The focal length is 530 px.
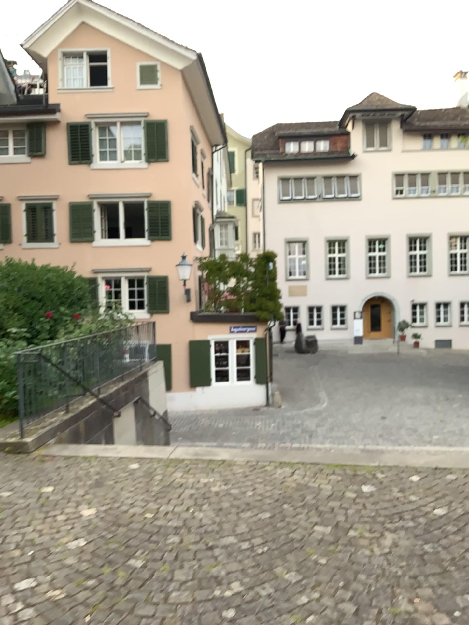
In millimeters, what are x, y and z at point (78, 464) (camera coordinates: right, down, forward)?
(-1461, 1424, 4891)

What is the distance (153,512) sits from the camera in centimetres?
383

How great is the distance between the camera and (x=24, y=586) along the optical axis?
9.51ft

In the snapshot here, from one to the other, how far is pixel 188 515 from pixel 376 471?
1793 mm

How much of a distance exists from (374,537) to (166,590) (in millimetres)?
1420

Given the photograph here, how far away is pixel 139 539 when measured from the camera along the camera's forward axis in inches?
135

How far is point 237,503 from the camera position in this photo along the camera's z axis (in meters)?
4.02

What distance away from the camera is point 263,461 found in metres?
4.92

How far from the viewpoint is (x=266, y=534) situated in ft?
11.5

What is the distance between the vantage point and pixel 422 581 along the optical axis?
2.93m

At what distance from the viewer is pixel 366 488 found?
4262 millimetres

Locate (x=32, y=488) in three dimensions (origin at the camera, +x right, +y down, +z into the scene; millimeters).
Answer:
(-1670, 1457, 4316)

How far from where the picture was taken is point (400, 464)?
4.78m

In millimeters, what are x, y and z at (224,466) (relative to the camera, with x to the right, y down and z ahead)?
(-99, 1429, 4832)
